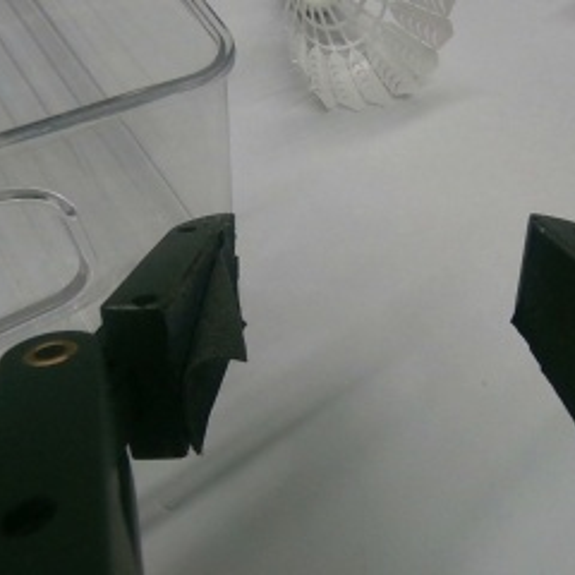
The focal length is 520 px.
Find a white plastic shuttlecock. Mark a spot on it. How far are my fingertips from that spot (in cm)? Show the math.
Where the fingertips would meet: pixel (378, 265), depth ~ 10.8 cm
White plastic shuttlecock: pixel (367, 41), depth ~ 22.4 cm
Ahead = object depth - fingertip depth = 22.4 - 10.8 = 11.6 cm
Right of the fingertips ~ 0.1 cm
Down from the fingertips ~ -10.2 cm
Straight-line distance = sqrt(ahead**2 + right**2 + down**2) = sqrt(11.6**2 + 0.1**2 + (-10.2)**2) = 15.4 cm
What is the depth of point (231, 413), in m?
0.138
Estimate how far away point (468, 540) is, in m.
0.131
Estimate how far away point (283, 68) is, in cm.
20.9
